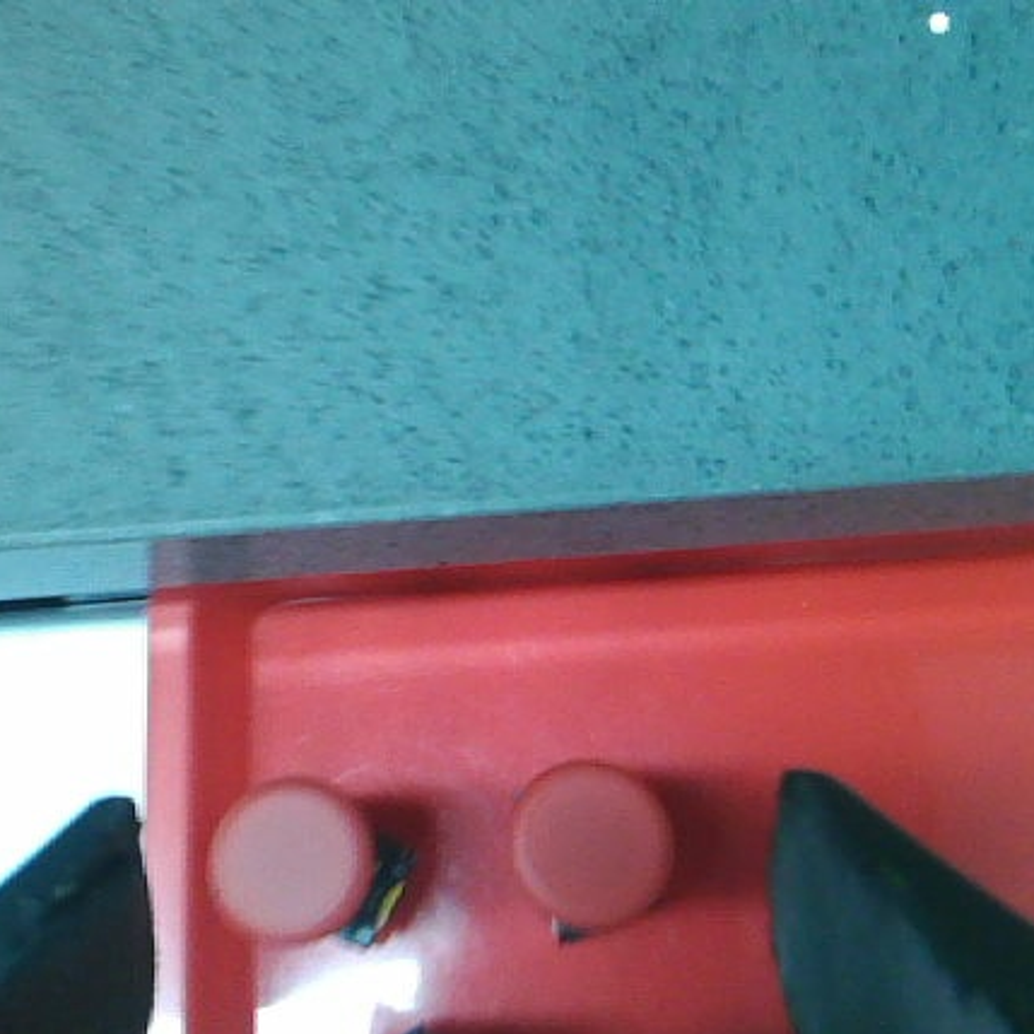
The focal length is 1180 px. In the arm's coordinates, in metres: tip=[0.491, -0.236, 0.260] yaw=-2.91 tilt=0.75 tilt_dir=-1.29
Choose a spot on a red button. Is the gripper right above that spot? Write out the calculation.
Red button: pixel (292, 854)
Going straight down, the gripper lands at: (518, 979)
Offset right in the picture ≈ -0.049 m
Offset up in the picture ≈ 0.024 m
Picture right, in the arm's axes = (cos(yaw), sin(yaw)) = (cos(-2.91), sin(-2.91)) = (-0.973, -0.230)
Picture up, in the arm's axes = (-sin(yaw), cos(yaw)) = (0.230, -0.973)
Move = offset right × picture right + offset up × picture up = -0.049 × (-0.973, -0.230) + 0.024 × (0.230, -0.973) = (0.053, -0.012) m
New position = tip + move = (0.491, -0.236) + (0.053, -0.012) = (0.544, -0.248) m
Length of the move = √(0.053² + (-0.012)²) = 0.054 m
Lined up (within 0.02 m)? 0.054 ≥ 0.02, so no
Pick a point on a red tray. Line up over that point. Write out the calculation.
Red tray: pixel (1011, 685)
Going straight down, the gripper lands at: (518, 979)
Offset right in the picture ≈ 0.143 m
Offset up in the picture ≈ 0.076 m
Picture right, in the arm's axes = (cos(yaw), sin(yaw)) = (cos(-2.91), sin(-2.91)) = (-0.973, -0.230)
Picture up, in the arm's axes = (-sin(yaw), cos(yaw)) = (0.230, -0.973)
Move = offset right × picture right + offset up × picture up = 0.143 × (-0.973, -0.230) + 0.076 × (0.230, -0.973) = (-0.122, -0.107) m
New position = tip + move = (0.491, -0.236) + (-0.122, -0.107) = (0.369, -0.343) m
Length of the move = √((-0.122)² + (-0.107)²) = 0.162 m
Lined up before the move (within 0.02 m)? 0.162 ≥ 0.02, so no
